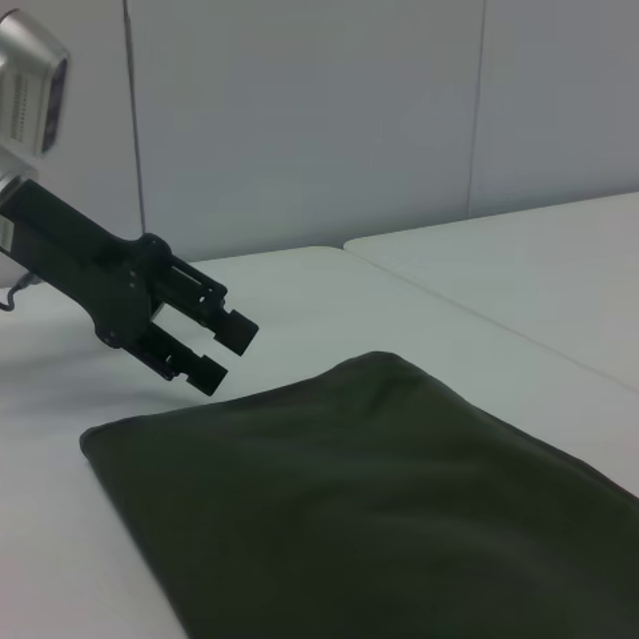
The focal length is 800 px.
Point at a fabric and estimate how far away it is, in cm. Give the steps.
Position in the image: (353, 502)
Edges: (111, 496), (630, 496)
Size in pixels = 630 - 111 = 519 px
Real size ≈ 25.7 cm
Depth = focal length * real size / size in pixels = 800 * 25.7 / 519 = 39.6 cm
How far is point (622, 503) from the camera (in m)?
0.394
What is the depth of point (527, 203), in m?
0.989
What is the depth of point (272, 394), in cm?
50.2
